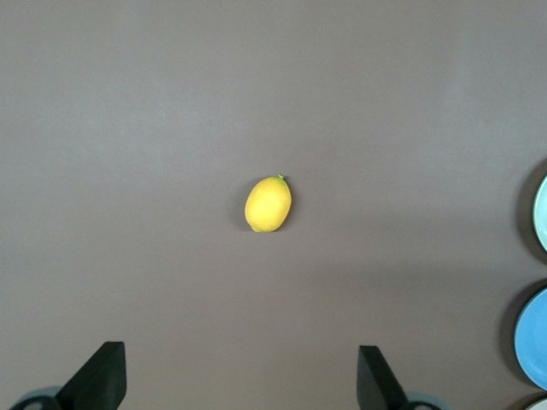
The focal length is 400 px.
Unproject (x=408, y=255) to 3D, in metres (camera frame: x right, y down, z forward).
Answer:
(0.207, 0.078, 0.605)

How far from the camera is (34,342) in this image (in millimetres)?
600

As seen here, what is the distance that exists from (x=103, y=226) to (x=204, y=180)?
0.166 meters

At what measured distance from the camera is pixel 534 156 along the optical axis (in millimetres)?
590

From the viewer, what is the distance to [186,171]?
1.886 ft

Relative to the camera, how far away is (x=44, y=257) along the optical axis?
0.585m

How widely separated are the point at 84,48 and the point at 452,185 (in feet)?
1.866

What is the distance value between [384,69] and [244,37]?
203 mm

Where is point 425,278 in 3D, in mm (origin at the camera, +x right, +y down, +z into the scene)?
(235, 114, 610)

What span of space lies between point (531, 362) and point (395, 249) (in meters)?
0.282

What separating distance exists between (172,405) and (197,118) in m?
0.451

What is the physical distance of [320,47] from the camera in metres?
0.562

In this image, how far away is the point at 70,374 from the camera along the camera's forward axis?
605mm

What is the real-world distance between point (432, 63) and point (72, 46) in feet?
1.671

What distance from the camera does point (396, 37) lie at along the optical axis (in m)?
0.564

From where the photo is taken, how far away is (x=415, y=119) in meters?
0.579

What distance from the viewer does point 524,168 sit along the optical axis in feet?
1.944

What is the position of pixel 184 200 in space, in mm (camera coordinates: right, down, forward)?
(-130, -6, 580)
